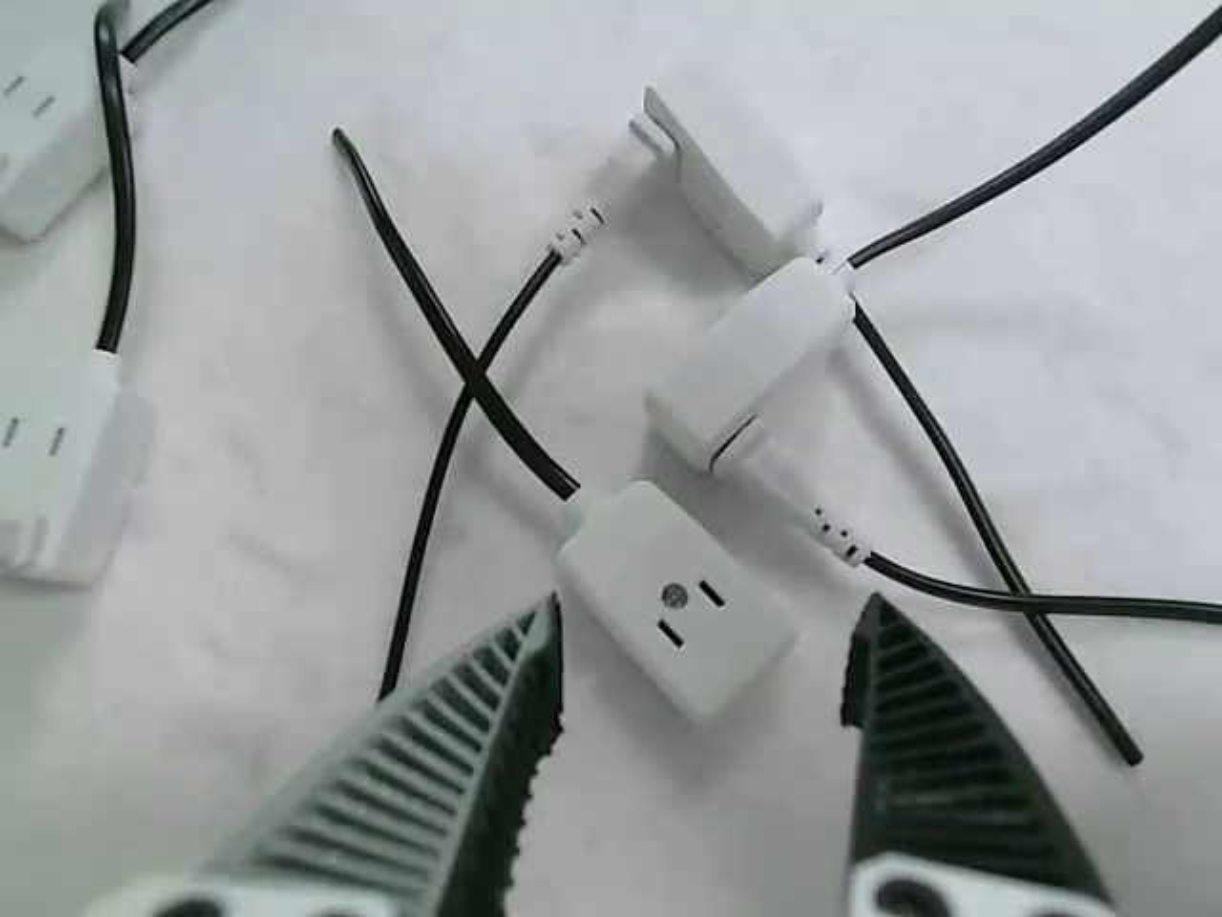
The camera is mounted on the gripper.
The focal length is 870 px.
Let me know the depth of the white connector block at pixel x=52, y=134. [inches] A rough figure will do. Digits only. 9
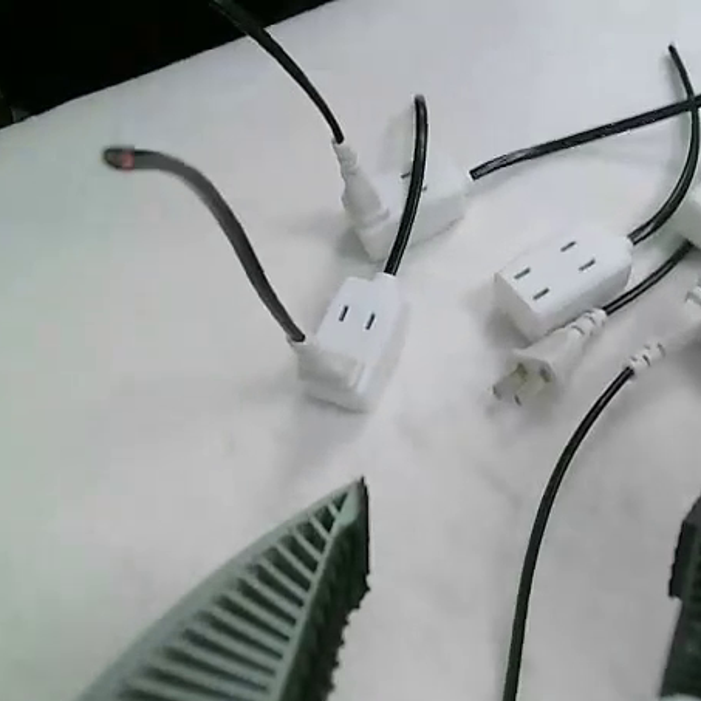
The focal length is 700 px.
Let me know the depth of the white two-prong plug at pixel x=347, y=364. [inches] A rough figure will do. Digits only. 11
